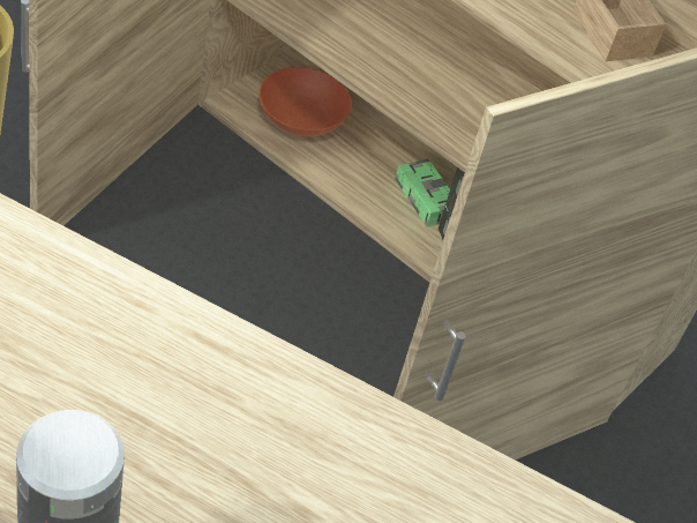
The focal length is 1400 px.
Does point (x=377, y=274) appear deeper in the image than point (x=25, y=385)? Yes or no?
=> yes
I'm trying to figure out if point (x=298, y=237) or point (x=147, y=436) is closer to the camera. Which?
=> point (x=147, y=436)
Where along the depth axis is point (x=107, y=415), counting from the camera?
=> roughly 1.03 m
depth of point (x=607, y=454)
=> roughly 2.07 m
Depth to point (x=167, y=187), please.
=> roughly 2.28 m
How much is the distance from point (x=607, y=454) to point (x=377, y=274)?
=> roughly 0.45 m
Estimate the real-world distance between point (x=25, y=385) and point (x=298, y=237).
=> roughly 1.23 m
